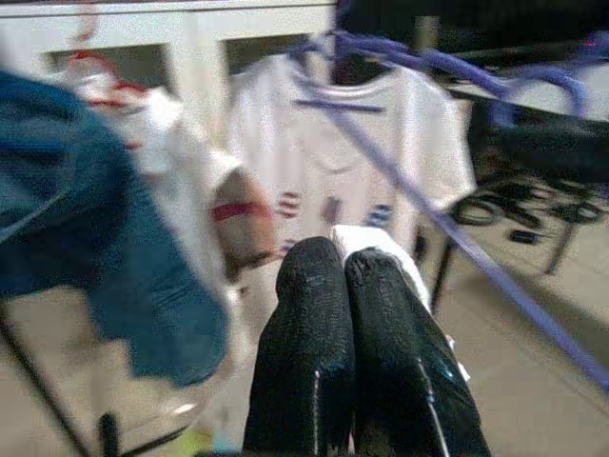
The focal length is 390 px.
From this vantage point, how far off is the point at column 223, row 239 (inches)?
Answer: About 18.1 in.
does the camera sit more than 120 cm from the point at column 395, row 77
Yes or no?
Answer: No.
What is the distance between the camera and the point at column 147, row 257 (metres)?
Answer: About 0.420 m.
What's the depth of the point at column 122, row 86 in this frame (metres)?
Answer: About 0.439 m.
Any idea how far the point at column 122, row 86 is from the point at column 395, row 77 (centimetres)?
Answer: About 35.0 cm.
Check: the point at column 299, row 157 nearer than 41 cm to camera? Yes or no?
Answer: No.
